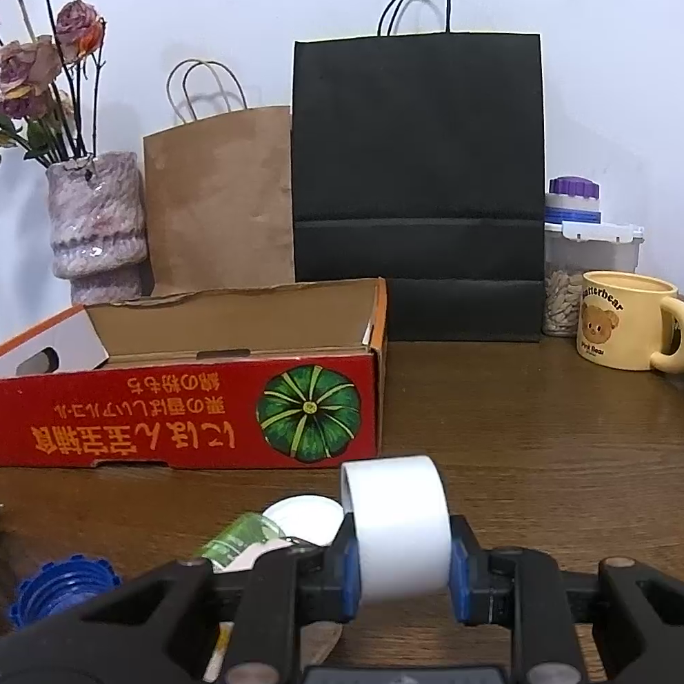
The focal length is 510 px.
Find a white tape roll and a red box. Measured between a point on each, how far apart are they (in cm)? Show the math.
White tape roll: pixel (394, 497), depth ≈ 12.8 cm
Red box: pixel (272, 376), depth ≈ 27.3 cm
Gap in the image plane ≈ 8.1 cm
Depth gap = 27.3 - 12.8 = 14.5 cm
Straight-line distance = √(gap in the image plane² + depth gap²) = √(8.1² + 14.5²) = 16.6 cm
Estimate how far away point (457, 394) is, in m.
0.406
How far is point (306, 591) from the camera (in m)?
0.091
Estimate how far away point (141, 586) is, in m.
0.076
